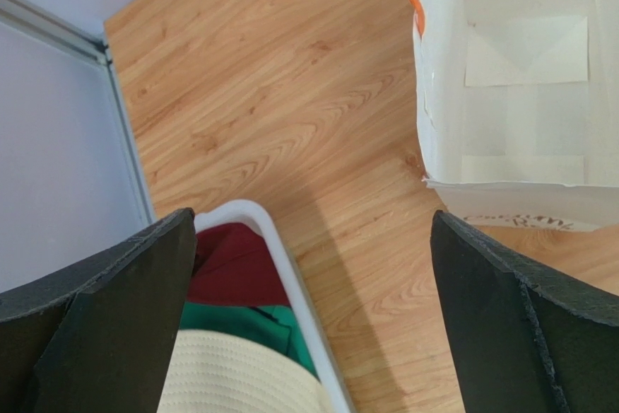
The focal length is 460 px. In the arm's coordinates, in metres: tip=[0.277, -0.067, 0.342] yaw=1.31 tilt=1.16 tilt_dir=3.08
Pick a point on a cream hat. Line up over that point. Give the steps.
Cream hat: pixel (234, 378)
Going straight down, the gripper lands at: (449, 262)
Gap right in the picture ≈ -0.142 m
Gap up in the picture ≈ -0.092 m
Picture right, in the arm's axes = (cos(yaw), sin(yaw)) = (cos(1.31), sin(1.31)) = (0.258, 0.966)
Picture up, in the arm's axes = (-sin(yaw), cos(yaw)) = (-0.966, 0.258)
Move = gap right × picture right + gap up × picture up = -0.142 × (0.258, 0.966) + (-0.092) × (-0.966, 0.258) = (0.052, -0.161) m
Target = tip + move = (0.277, -0.067) + (0.052, -0.161) = (0.329, -0.228) m
Length of the move = √(0.052² + (-0.161)²) = 0.169 m
Already lined up (within 0.02 m)? 0.169 ≥ 0.02, so no
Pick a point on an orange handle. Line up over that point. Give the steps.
Orange handle: pixel (419, 18)
Going straight down, the gripper lands at: (449, 262)
Gap right in the picture ≈ 0.028 m (measured in the arm's xy plane; from this camera angle, the point appears left of the landing spot)
Gap up in the picture ≈ 0.101 m
Picture right, in the arm's axes = (cos(yaw), sin(yaw)) = (cos(1.31), sin(1.31)) = (0.258, 0.966)
Picture up, in the arm's axes = (-sin(yaw), cos(yaw)) = (-0.966, 0.258)
Move = gap right × picture right + gap up × picture up = 0.028 × (0.258, 0.966) + 0.101 × (-0.966, 0.258) = (-0.090, 0.053) m
Target = tip + move = (0.277, -0.067) + (-0.090, 0.053) = (0.187, -0.014) m
Length of the move = √((-0.090)² + 0.053²) = 0.104 m
Already lined up (within 0.02 m)? 0.104 ≥ 0.02, so no
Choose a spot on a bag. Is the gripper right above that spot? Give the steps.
Bag: pixel (586, 125)
Going straight down, the gripper lands at: (449, 262)
Gap right in the picture ≈ 0.131 m
Gap up in the picture ≈ 0.123 m
Picture right, in the arm's axes = (cos(yaw), sin(yaw)) = (cos(1.31), sin(1.31)) = (0.258, 0.966)
Picture up, in the arm's axes = (-sin(yaw), cos(yaw)) = (-0.966, 0.258)
Move = gap right × picture right + gap up × picture up = 0.131 × (0.258, 0.966) + 0.123 × (-0.966, 0.258) = (-0.085, 0.158) m
Target = tip + move = (0.277, -0.067) + (-0.085, 0.158) = (0.192, 0.091) m
Length of the move = √((-0.085)² + 0.158²) = 0.179 m
Lined up (within 0.02 m)? 0.179 ≥ 0.02, so no
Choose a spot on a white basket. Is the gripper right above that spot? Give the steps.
White basket: pixel (243, 212)
Going straight down, the gripper lands at: (449, 262)
Gap right in the picture ≈ -0.166 m
Gap up in the picture ≈ 0.041 m
Picture right, in the arm's axes = (cos(yaw), sin(yaw)) = (cos(1.31), sin(1.31)) = (0.258, 0.966)
Picture up, in the arm's axes = (-sin(yaw), cos(yaw)) = (-0.966, 0.258)
Move = gap right × picture right + gap up × picture up = -0.166 × (0.258, 0.966) + 0.041 × (-0.966, 0.258) = (-0.082, -0.150) m
Target = tip + move = (0.277, -0.067) + (-0.082, -0.150) = (0.195, -0.217) m
Length of the move = √((-0.082)² + (-0.150)²) = 0.171 m
Lined up (within 0.02 m)? 0.171 ≥ 0.02, so no
